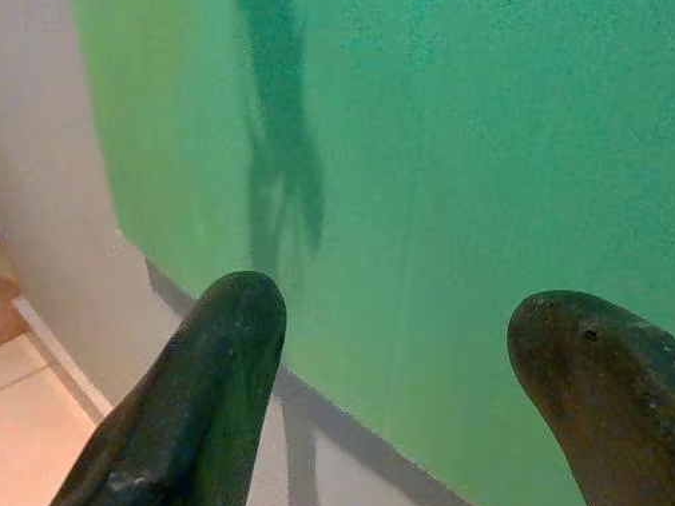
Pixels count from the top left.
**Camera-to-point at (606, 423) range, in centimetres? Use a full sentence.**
The point at (606, 423) appears at a camera distance of 7.4 centimetres.

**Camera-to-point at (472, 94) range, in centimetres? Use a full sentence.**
The point at (472, 94) appears at a camera distance of 18.8 centimetres.

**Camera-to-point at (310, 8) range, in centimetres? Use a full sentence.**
The point at (310, 8) appears at a camera distance of 22.6 centimetres.

